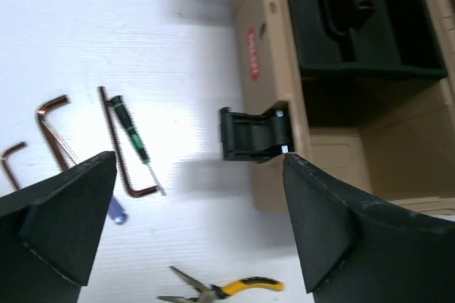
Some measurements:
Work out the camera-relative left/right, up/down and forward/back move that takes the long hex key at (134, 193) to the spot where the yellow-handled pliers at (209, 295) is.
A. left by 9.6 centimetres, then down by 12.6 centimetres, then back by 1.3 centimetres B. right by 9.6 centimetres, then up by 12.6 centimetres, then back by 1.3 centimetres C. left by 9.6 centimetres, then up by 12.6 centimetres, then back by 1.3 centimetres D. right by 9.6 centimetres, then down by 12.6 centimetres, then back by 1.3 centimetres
D
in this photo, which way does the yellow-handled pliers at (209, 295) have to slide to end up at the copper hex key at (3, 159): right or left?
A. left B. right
A
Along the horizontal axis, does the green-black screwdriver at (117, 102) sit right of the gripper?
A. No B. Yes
A
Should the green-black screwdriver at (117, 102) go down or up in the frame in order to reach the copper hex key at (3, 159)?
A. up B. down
B
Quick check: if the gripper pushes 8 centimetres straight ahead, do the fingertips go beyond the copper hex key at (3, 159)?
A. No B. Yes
A
